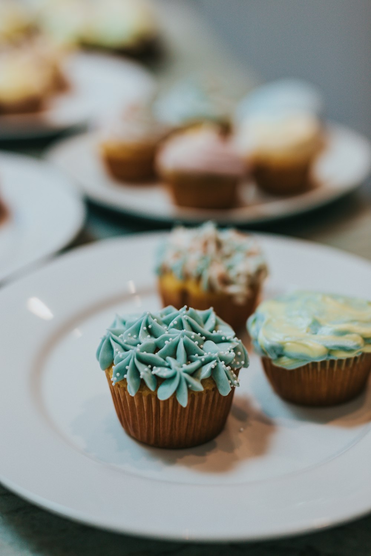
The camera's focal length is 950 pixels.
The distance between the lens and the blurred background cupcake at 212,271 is 54.4 centimetres.
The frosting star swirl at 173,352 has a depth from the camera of 45.3 centimetres.
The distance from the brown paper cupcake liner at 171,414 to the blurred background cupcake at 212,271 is 12.0 centimetres.
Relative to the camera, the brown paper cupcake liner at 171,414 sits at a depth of 44.8 centimetres.
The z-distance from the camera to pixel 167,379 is 44.5 centimetres.
